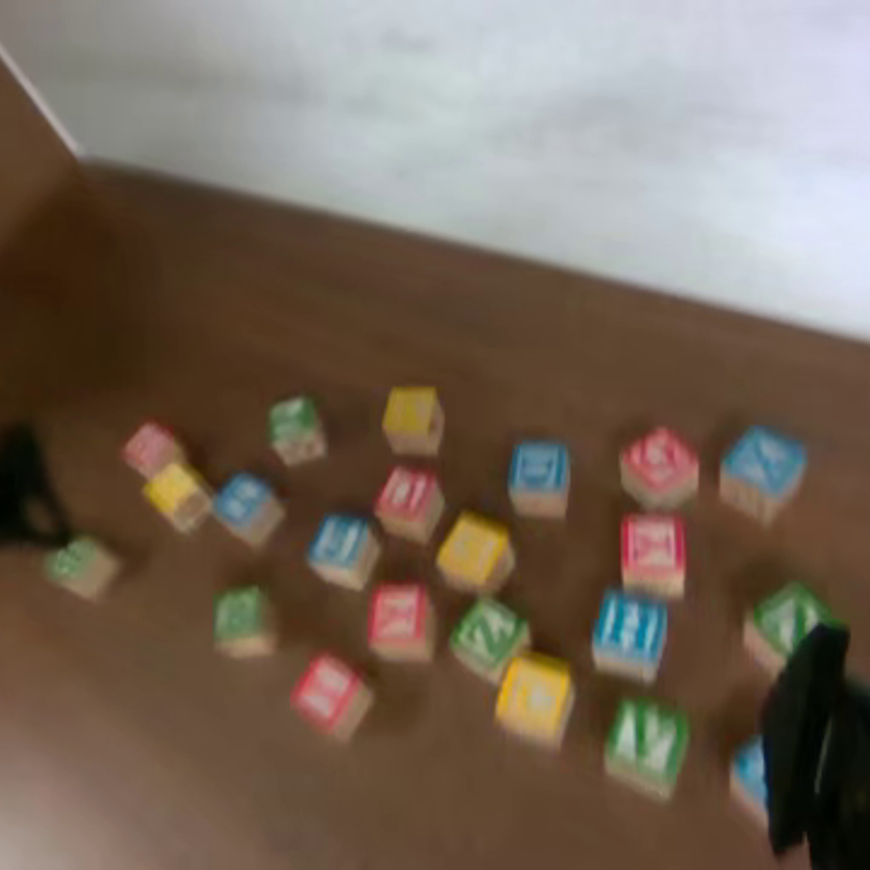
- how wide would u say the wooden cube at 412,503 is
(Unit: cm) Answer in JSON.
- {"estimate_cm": 4.0}
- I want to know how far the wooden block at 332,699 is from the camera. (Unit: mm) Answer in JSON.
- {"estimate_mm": 429}
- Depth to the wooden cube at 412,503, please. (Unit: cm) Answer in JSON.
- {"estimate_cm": 48.3}
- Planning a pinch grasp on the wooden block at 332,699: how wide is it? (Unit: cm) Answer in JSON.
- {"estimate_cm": 4.2}
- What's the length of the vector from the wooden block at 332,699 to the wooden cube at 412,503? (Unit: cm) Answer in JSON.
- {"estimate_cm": 12.6}
